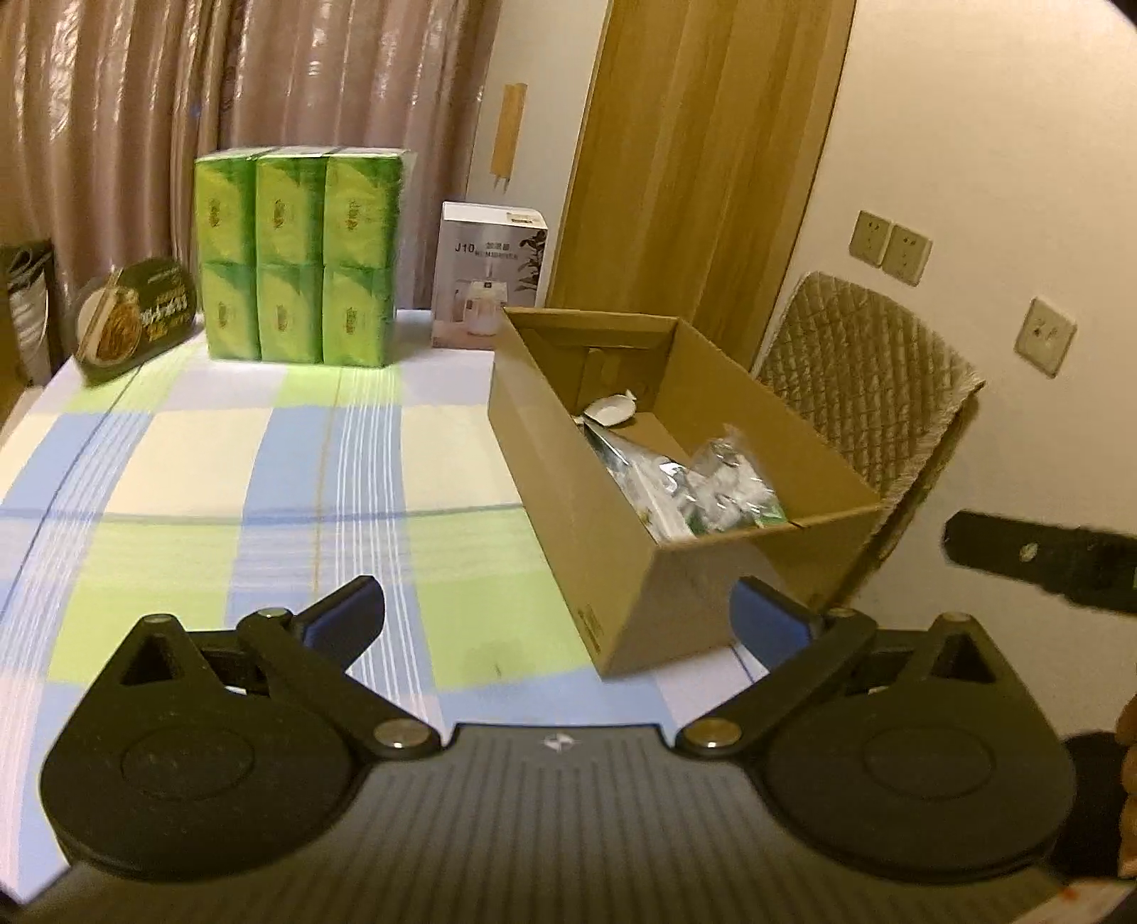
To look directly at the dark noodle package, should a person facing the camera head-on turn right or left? Right
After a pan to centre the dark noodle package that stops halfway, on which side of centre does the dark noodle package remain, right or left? Left
